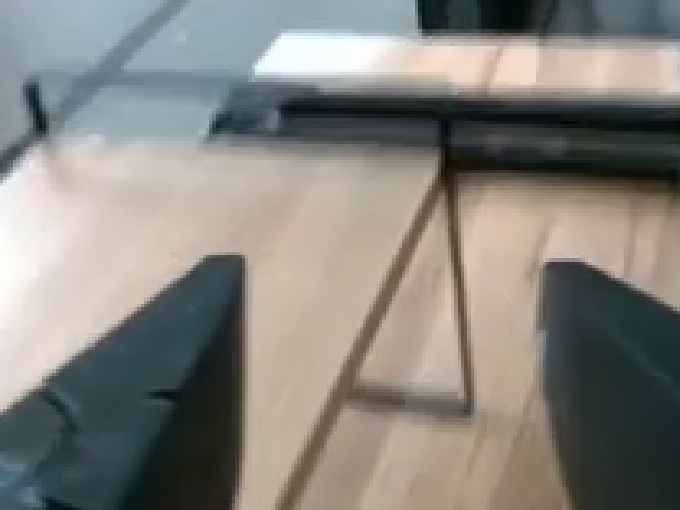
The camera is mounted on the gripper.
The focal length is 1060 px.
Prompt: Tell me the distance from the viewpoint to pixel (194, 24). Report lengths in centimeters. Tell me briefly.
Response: Relative to the camera, pixel (194, 24) sits at a depth of 289.2 centimeters.

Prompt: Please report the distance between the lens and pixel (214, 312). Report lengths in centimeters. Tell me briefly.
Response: From the viewpoint of this photo, pixel (214, 312) is 9.5 centimeters away.

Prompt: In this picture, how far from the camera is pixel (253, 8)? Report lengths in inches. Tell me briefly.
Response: The estimated depth of pixel (253, 8) from the camera is 114.7 inches.

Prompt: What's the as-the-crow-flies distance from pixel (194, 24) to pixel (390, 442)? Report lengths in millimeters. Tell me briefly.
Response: The direct distance between pixel (194, 24) and pixel (390, 442) works out to 2510 millimeters.

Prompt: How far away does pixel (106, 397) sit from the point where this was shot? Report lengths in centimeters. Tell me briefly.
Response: Pixel (106, 397) is at a depth of 7.6 centimeters.

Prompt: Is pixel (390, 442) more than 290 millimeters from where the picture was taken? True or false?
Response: true

